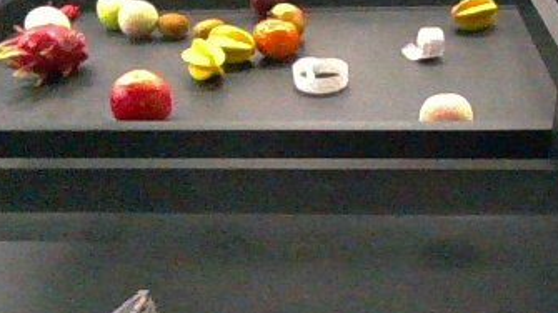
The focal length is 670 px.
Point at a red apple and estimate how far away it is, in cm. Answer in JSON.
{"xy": [140, 97], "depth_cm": 111.4}
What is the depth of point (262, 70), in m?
1.354
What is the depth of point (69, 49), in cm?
133.6
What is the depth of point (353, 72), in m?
1.339
